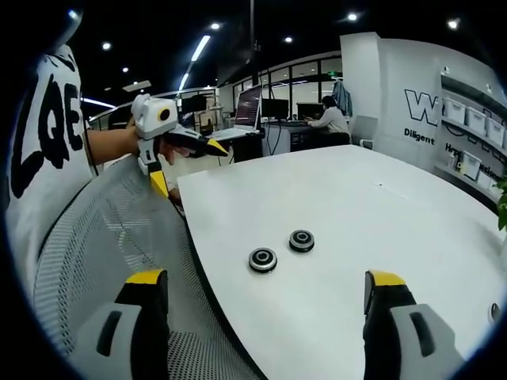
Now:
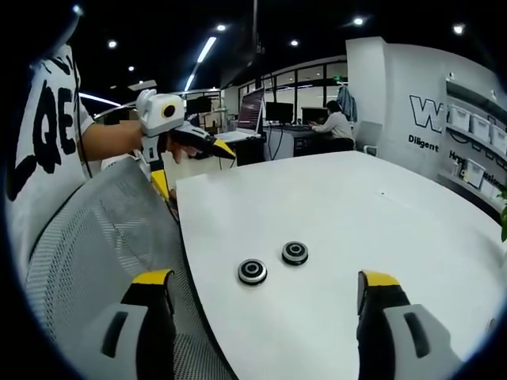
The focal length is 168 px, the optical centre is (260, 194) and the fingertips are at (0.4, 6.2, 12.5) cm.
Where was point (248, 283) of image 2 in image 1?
[259, 271]
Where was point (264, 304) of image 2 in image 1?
[276, 290]
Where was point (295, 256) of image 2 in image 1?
[302, 243]
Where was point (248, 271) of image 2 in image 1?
[259, 259]
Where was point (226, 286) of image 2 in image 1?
[237, 275]
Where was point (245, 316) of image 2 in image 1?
[258, 303]
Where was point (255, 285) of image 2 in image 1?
[266, 272]
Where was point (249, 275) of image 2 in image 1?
[260, 263]
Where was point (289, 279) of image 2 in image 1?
[297, 267]
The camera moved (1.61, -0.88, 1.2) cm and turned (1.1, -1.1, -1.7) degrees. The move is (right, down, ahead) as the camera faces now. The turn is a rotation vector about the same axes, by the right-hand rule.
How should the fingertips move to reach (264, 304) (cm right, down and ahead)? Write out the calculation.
Match in image 1: (276, 290)
Lens distortion: large, but it has little effect on this depth
Without the rotation = (276, 290) rotated by (-1.1, 1.1, 1.7) degrees = (277, 295)
Parallax in x = 277 − 264 = 13 px
Pixels from centre = 277 − 260 = 17 px
Depth = (focal length × move right − pixels from centre × move ahead) ÷ parallax = (168 × 1.61 − 17 × 1.2) ÷ 13 = (270.48 − 20.4) ÷ 13 = 250.08 ÷ 13 = 19.2 cm
Right of the camera ≈ 0.6 cm
Down from the camera ≈ 14.8 cm
Offset = (right, down, depth) − fingertips = (0.6, 14.8, 19.2) − (0.4, 6.2, 12.5) = (0.2, 8.6, 6.7) cm
Between the fingers? no
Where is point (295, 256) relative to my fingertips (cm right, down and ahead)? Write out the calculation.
Match in image 1: (302, 243)
Lens distortion: small
Without the rotation = (302, 243) rotated by (-1.1, 1.1, 1.7) degrees = (304, 248)
Parallax in x = 304 − 295 = 9 px, too small to triangulate
Estimated depth ≈ 24.9 cm
Right of the camera ≈ 5.5 cm
Down from the camera ≈ 9.7 cm
Offset = (right, down, depth) − fingertips = (5.5, 9.7, 24.9) − (0.4, 6.2, 12.5) = (5.1, 3.5, 12.4) cm
Between the fingers? no
